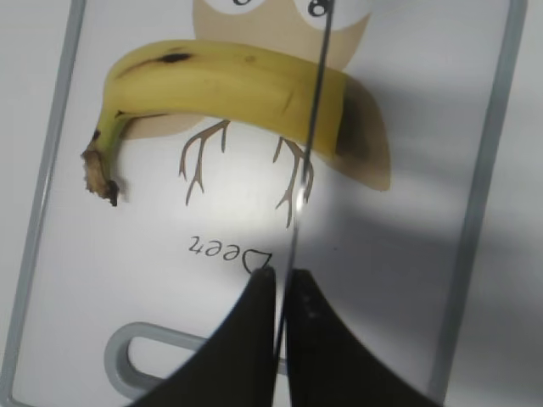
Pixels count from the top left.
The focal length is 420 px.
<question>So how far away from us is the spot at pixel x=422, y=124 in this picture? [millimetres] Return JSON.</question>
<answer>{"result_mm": 199}</answer>
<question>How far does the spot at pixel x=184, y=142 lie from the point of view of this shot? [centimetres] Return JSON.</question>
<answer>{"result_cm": 21.5}</answer>
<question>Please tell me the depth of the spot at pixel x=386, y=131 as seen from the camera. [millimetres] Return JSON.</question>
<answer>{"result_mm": 201}</answer>
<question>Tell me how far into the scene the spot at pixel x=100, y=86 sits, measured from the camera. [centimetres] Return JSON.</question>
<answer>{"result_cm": 22.2}</answer>
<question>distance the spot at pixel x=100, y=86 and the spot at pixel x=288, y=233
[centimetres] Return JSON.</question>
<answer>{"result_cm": 12.6}</answer>
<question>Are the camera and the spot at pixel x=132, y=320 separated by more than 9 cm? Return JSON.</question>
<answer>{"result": true}</answer>
